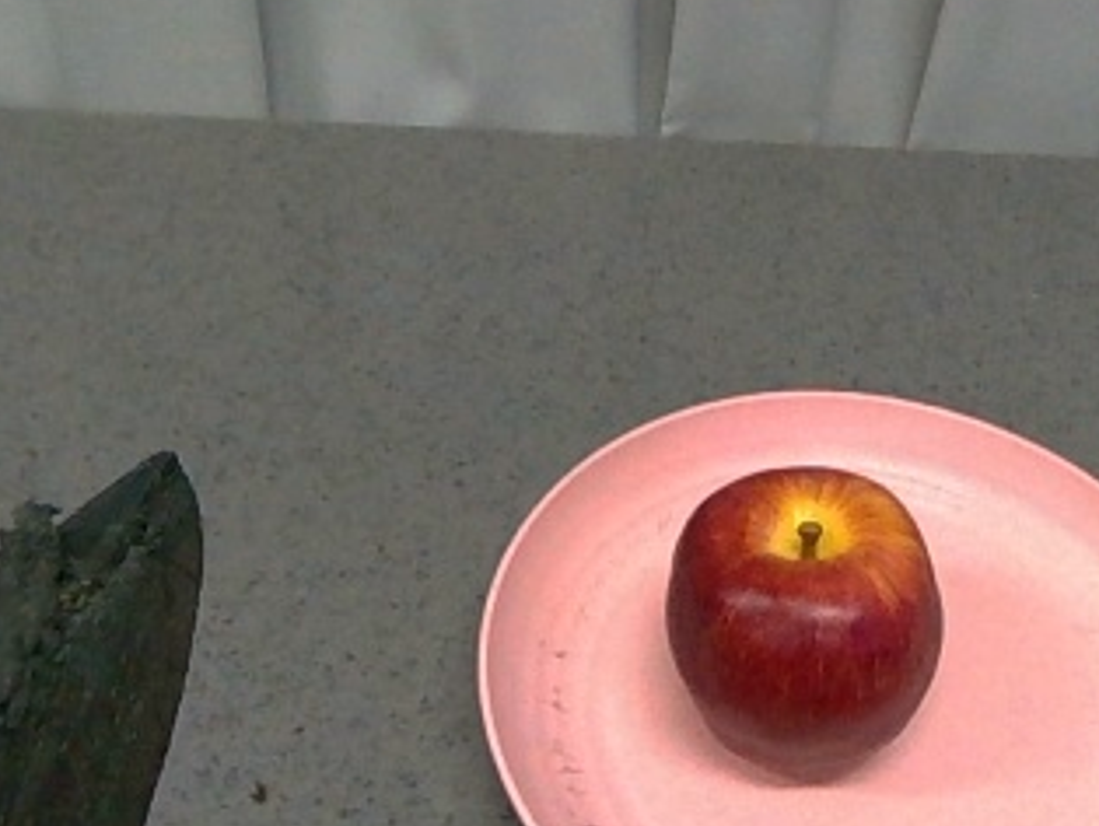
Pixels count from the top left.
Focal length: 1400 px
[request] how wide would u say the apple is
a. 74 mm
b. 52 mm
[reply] a
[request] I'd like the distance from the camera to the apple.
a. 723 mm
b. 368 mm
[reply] b
